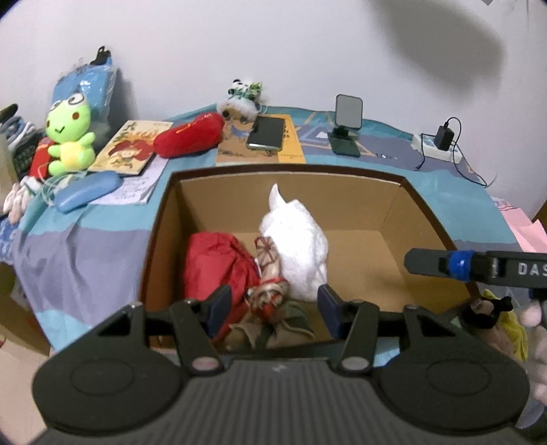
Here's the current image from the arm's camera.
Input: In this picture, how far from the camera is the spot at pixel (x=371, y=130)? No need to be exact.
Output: About 0.66 m.
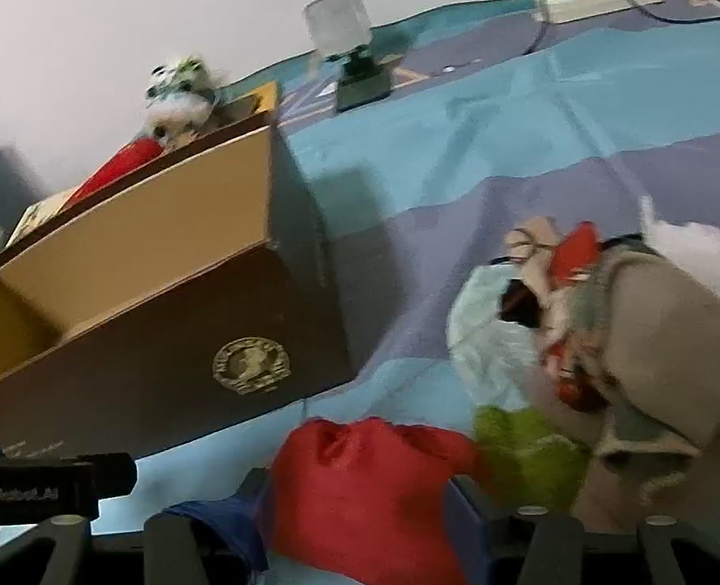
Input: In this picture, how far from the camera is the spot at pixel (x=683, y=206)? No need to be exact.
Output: About 0.35 m.
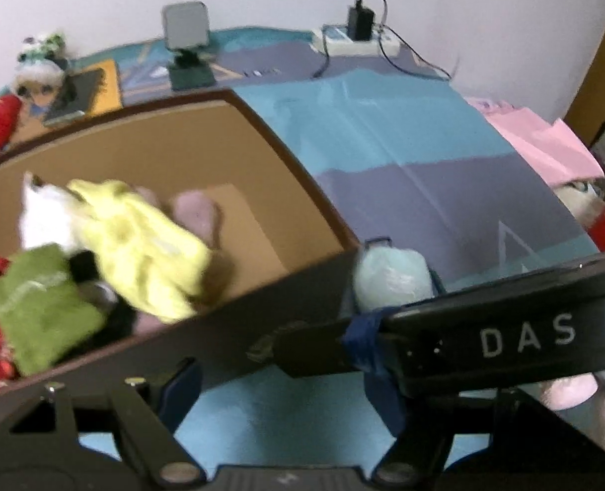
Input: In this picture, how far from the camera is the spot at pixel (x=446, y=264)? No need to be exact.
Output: About 0.33 m.
